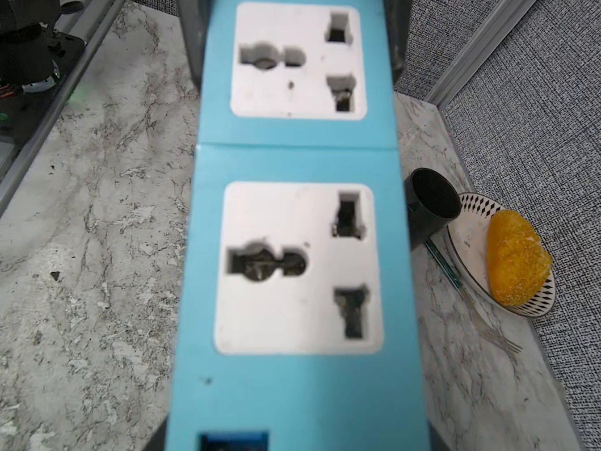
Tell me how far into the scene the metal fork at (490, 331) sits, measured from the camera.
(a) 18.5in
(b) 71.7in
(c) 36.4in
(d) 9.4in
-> (a) 18.5in
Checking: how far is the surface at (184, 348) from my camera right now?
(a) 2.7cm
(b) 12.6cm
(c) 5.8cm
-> (c) 5.8cm
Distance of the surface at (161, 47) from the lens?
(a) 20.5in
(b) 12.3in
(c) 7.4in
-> (a) 20.5in
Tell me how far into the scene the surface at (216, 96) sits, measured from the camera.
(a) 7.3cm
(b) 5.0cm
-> (a) 7.3cm
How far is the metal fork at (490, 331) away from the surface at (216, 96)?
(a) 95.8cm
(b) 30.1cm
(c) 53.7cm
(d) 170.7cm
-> (c) 53.7cm
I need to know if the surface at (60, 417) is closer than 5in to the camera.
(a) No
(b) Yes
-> (a) No
